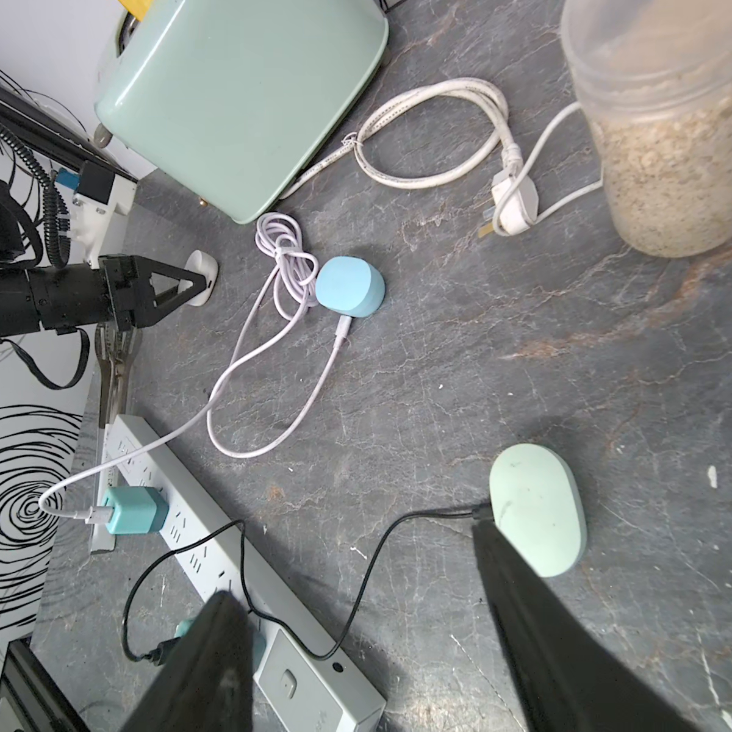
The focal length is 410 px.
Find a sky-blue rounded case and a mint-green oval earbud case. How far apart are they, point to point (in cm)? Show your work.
Sky-blue rounded case: at (349, 285), depth ≈ 33.4 cm
Mint-green oval earbud case: at (536, 516), depth ≈ 21.7 cm
Difference across the image ≈ 17.1 cm
Depth difference = 33.4 - 21.7 = 11.7 cm
Distance = √(difference across the image² + depth difference²) = √(17.1² + 11.7²) = 20.7 cm
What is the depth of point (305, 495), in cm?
33.0
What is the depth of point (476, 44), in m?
0.344
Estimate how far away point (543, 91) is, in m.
0.293
